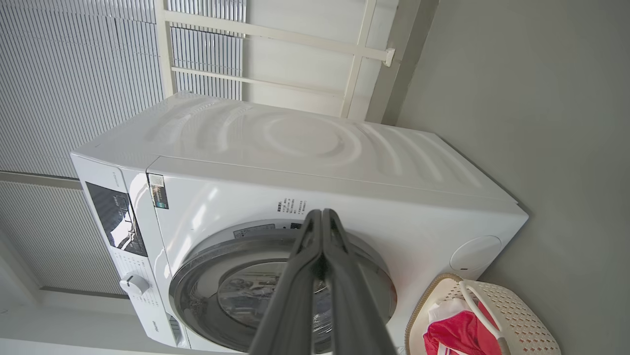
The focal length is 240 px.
Of pixel (486, 182) and pixel (287, 232), the one in front from the camera's view is pixel (287, 232).
The camera is separated from pixel (244, 322) by 60.2cm.
Measured from the camera, pixel (140, 61) is 108.7cm away.
The range from the camera to pixel (412, 30) is 103.6cm.
The distance from the camera to pixel (368, 30) is 106.4cm.
The camera's distance to pixel (487, 194) comes out to 47.6cm.
